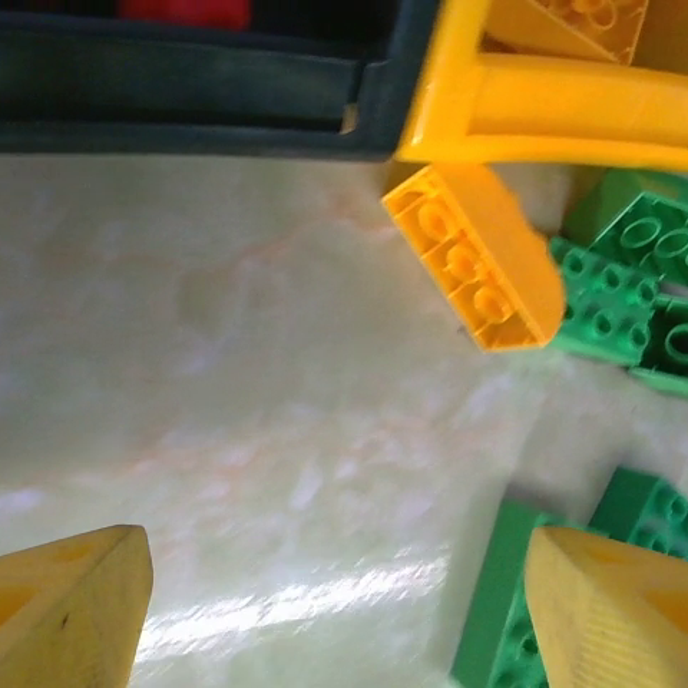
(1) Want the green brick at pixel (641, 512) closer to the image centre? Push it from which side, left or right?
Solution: right
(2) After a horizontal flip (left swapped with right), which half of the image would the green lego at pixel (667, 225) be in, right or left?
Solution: left
